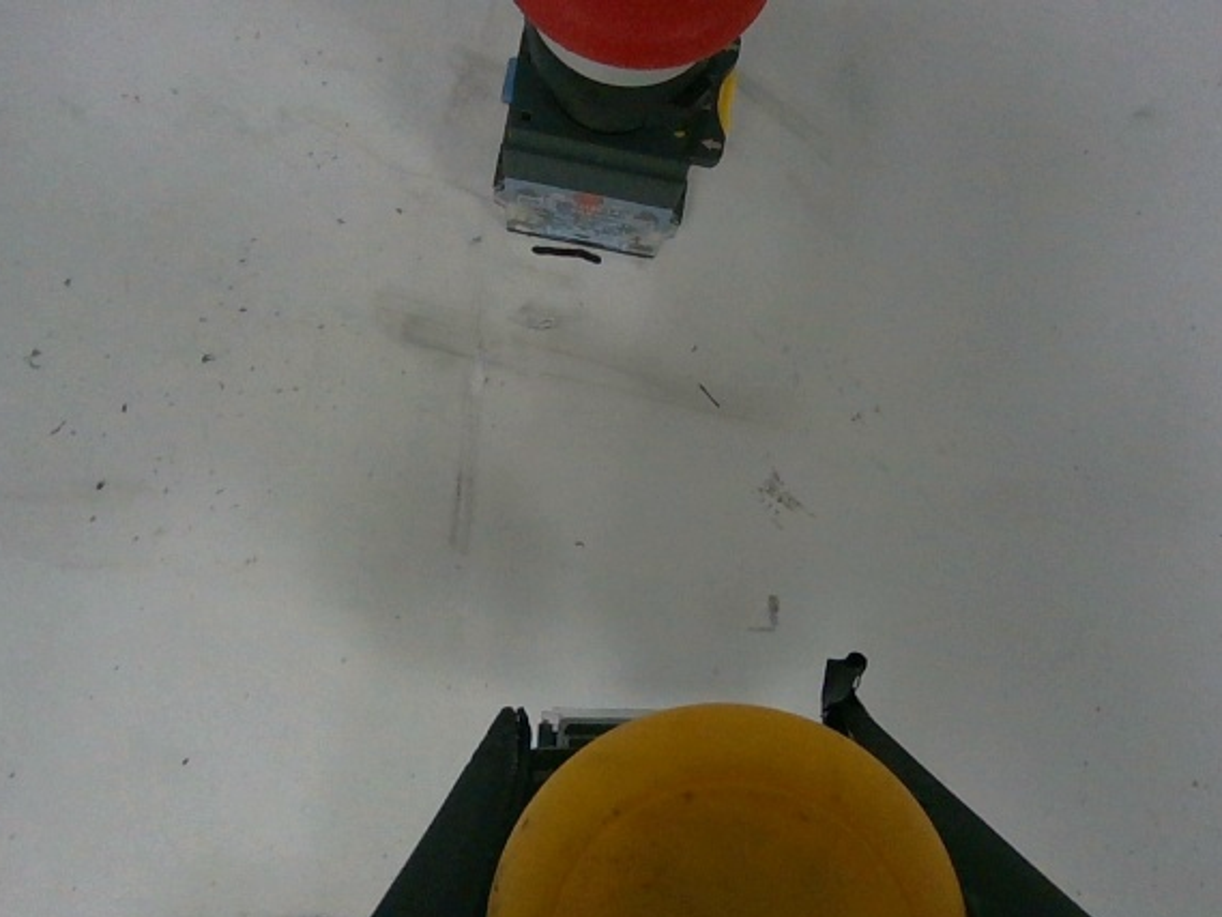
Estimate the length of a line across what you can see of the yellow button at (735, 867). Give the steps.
True size ≈ 3.6 cm
Endpoints: (499, 867), (952, 867)
Size in pixels = 952 - 499 = 453 px
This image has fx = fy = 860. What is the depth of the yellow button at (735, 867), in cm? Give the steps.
Depth = focal length * true size / size in pixels = 860 * 3.6 / 453 = 6.8 cm
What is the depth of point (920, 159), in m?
0.188
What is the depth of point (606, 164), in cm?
14.9
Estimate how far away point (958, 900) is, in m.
0.067
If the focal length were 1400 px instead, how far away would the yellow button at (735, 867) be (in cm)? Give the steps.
Depth = focal length * true size / size in pixels = 1400 * 3.6 / 453 = 11.1 cm
